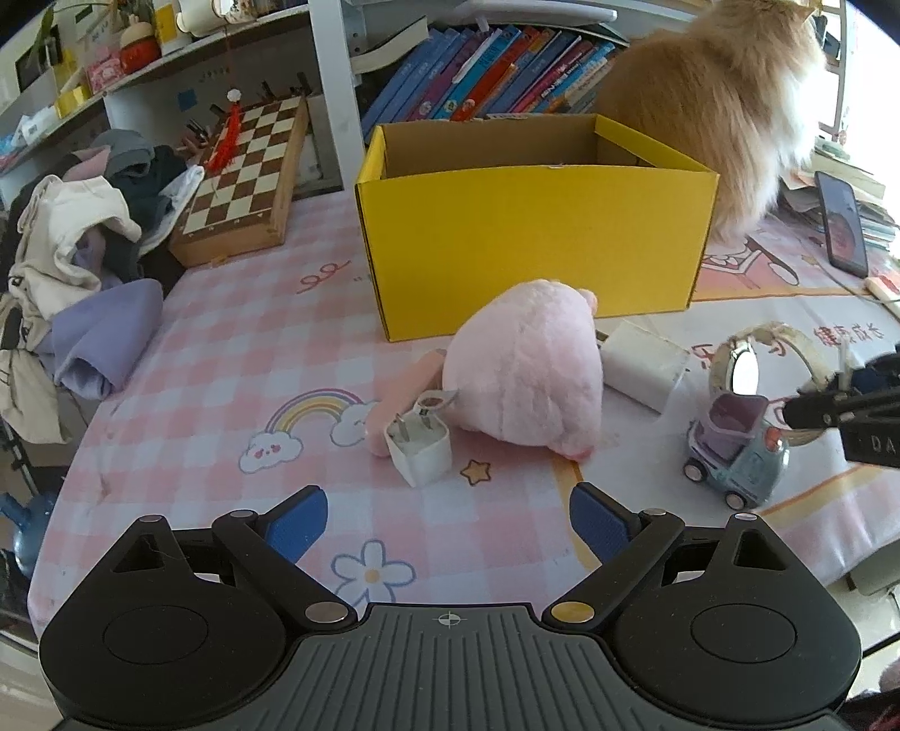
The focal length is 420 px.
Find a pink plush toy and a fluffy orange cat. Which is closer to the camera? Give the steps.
Pink plush toy: at (523, 369), depth ≈ 17.2 cm
Fluffy orange cat: at (723, 90), depth ≈ 28.7 cm
Compare the depths: 17.2 < 28.7
Closer to the camera: pink plush toy
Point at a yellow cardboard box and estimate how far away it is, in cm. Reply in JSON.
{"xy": [473, 209], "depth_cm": 22.3}
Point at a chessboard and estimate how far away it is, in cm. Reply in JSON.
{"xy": [235, 214], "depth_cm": 39.9}
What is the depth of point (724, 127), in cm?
30.5
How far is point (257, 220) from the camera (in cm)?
39.3
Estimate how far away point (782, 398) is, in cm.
22.5
